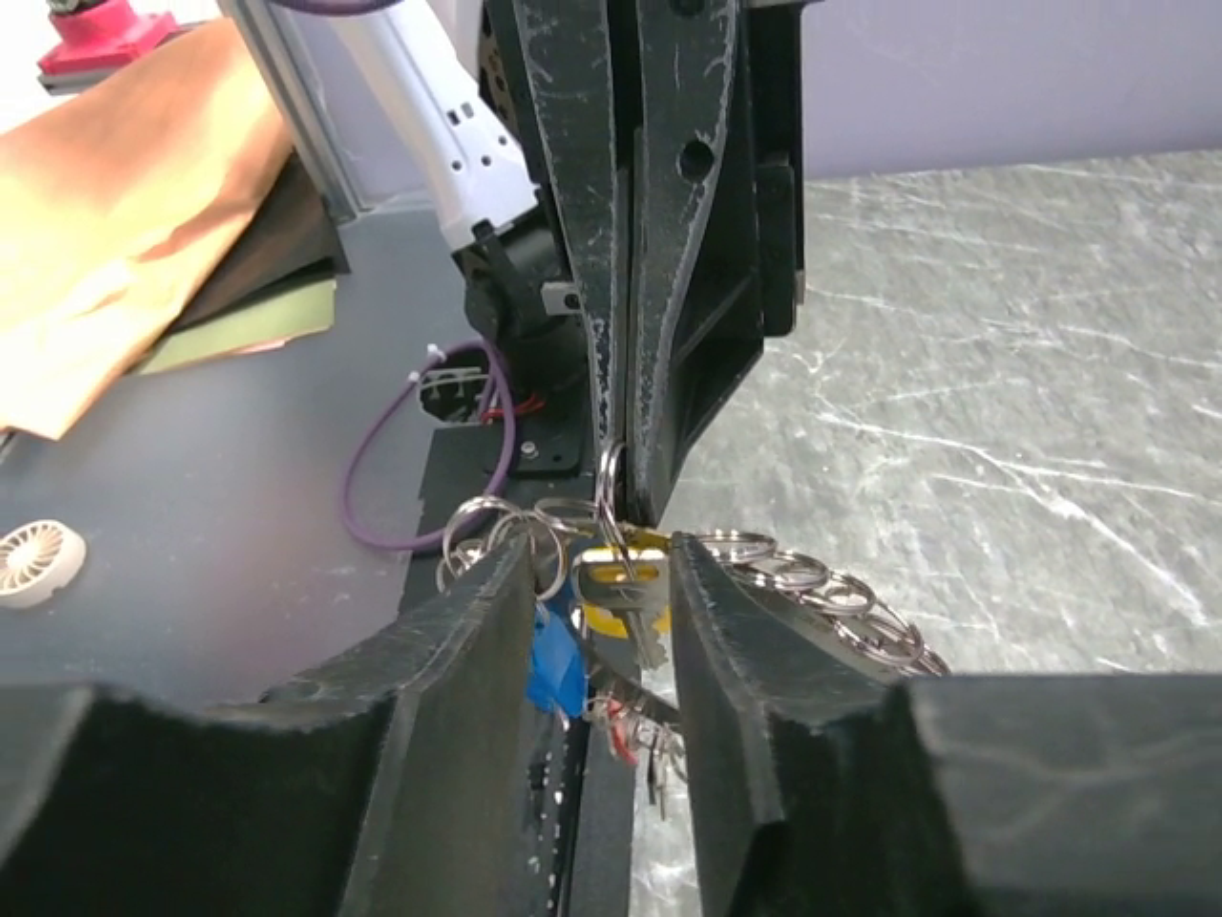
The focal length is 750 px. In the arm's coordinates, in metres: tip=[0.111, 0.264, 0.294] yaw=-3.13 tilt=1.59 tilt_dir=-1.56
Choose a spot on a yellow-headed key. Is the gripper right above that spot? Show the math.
Yellow-headed key: at (625, 587)
Where the gripper would land: (616, 615)
Offset right in the image ~ 0.002 m
Offset up in the image ~ 0.005 m
Image right, in the arm's axes = (cos(yaw), sin(yaw)) = (cos(-3.13), sin(-3.13)) = (-1.000, -0.012)
Image up, in the arm's axes = (-sin(yaw), cos(yaw)) = (0.012, -1.000)
Move = offset right * image right + offset up * image up = 0.002 * (-1.000, -0.012) + 0.005 * (0.012, -1.000) = (-0.002, -0.005) m
Target = tip + move = (0.111, 0.264) + (-0.002, -0.005) = (0.109, 0.259) m
Length of the move = sqrt((-0.002)**2 + (-0.005)**2) = 0.005 m
Lined up (within 0.02 m)? 0.005 < 0.02, so yes
